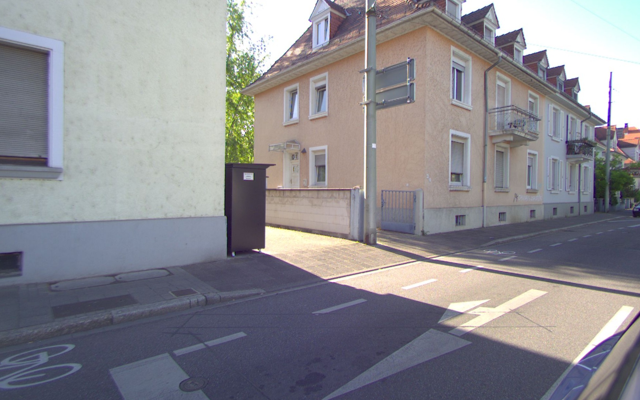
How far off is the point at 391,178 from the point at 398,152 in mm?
986

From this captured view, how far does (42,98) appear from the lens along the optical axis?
5235 mm

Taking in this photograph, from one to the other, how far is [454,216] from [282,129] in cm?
987

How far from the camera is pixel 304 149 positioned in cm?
1707

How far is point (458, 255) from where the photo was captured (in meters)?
8.86

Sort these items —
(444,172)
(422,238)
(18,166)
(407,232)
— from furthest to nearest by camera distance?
1. (444,172)
2. (407,232)
3. (422,238)
4. (18,166)

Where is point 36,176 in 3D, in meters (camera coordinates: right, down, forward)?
(-4.26, -0.35, 5.06)

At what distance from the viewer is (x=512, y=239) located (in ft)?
39.4

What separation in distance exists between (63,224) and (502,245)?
35.9ft

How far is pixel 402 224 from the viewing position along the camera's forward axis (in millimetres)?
12497

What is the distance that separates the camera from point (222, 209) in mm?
7132

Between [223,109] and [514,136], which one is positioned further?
[514,136]

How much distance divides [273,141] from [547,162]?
53.4 ft

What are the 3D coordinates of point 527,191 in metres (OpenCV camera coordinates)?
(11.15, -0.44, 18.79)

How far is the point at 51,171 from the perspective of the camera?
203 inches

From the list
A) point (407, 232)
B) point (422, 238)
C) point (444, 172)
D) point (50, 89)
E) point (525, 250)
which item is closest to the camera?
point (50, 89)

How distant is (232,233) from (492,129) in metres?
13.2

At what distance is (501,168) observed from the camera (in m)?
17.0

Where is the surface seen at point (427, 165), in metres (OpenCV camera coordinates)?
(3.81, -1.18, 12.28)

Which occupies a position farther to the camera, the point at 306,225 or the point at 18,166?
the point at 306,225

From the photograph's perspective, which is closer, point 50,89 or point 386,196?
point 50,89

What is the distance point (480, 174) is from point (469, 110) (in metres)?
2.72

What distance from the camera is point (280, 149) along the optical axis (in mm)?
18684
